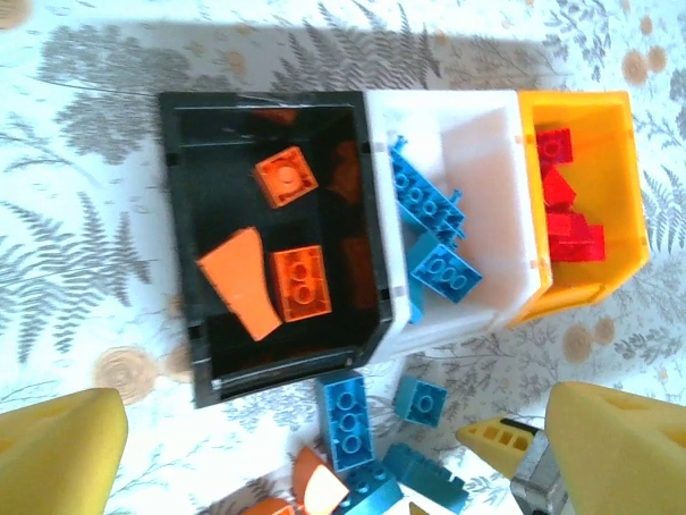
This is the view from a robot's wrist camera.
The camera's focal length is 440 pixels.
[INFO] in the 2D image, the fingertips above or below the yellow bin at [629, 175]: below
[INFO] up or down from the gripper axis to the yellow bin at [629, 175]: down
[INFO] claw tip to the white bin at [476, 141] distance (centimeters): 29
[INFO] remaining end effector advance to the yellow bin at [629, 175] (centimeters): 27
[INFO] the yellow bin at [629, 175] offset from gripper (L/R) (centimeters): 24 to the right
